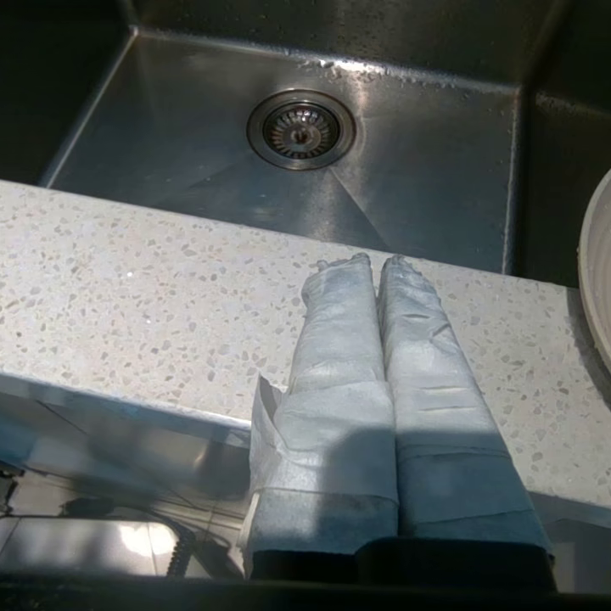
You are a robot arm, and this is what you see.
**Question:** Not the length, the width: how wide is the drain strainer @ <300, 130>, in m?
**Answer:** 0.114 metres

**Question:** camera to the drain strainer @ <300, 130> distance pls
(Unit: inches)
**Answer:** 23.1 inches

